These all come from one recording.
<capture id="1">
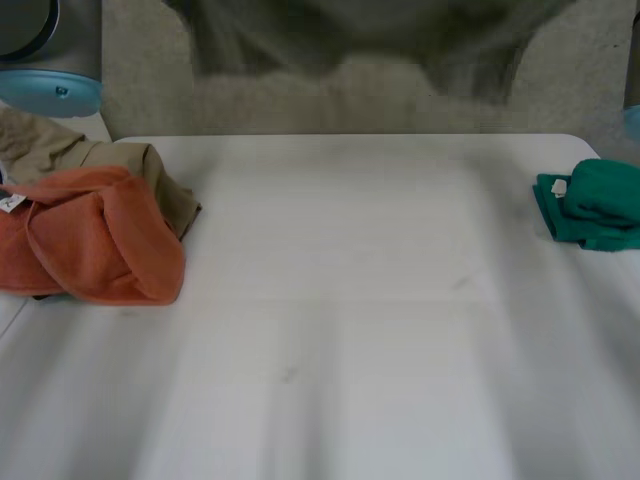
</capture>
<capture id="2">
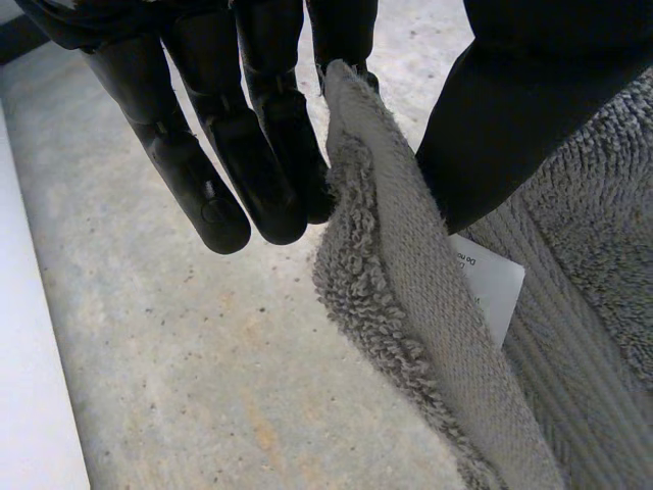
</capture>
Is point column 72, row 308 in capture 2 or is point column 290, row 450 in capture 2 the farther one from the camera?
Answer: point column 72, row 308 in capture 2
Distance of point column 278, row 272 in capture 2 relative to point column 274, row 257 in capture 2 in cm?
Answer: 2.7 centimeters
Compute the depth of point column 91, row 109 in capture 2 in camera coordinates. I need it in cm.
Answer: 92.2 centimeters
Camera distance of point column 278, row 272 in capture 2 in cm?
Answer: 60.8 centimeters
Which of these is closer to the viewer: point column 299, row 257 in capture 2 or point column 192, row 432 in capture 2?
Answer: point column 192, row 432 in capture 2
